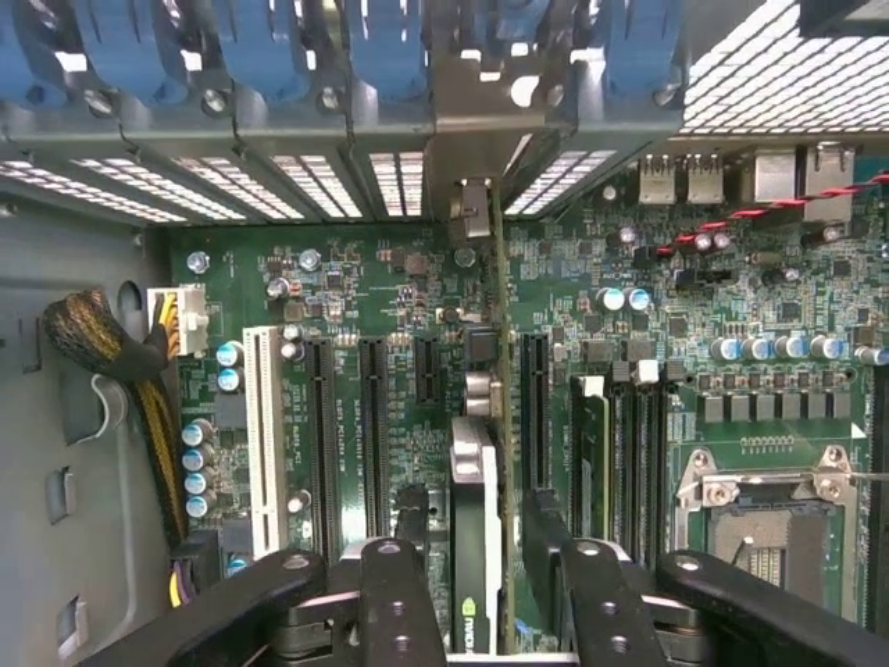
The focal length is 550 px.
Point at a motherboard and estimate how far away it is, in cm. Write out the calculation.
Location: (684, 389)
Opposite edges: (183, 435), (872, 393)
Apparent size = √((872 − 183)² + (435 − 393)²) = 690 px
True size ≈ 27.1 cm
Depth = focal length × true size / apparent size = 550 × 27.1 / 690 = 21.6 cm
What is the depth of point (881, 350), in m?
0.212
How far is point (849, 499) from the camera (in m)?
0.220
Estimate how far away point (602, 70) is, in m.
0.097
